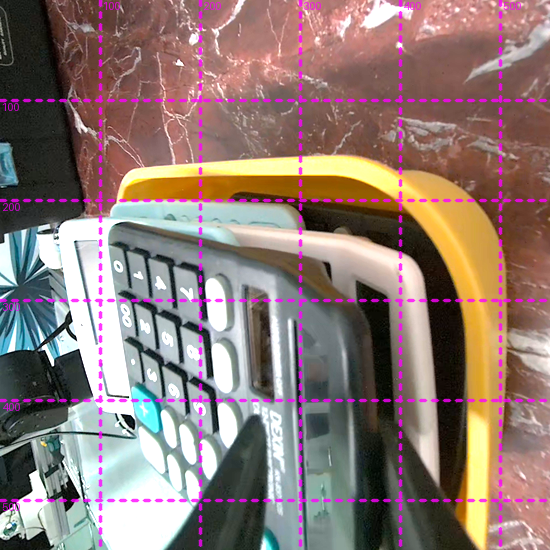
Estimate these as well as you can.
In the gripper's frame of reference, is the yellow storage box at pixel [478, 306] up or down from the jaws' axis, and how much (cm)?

Target offset 3cm up.

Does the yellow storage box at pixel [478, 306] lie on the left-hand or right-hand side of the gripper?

Looks like right.

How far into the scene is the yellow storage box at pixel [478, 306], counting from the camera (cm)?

10cm.

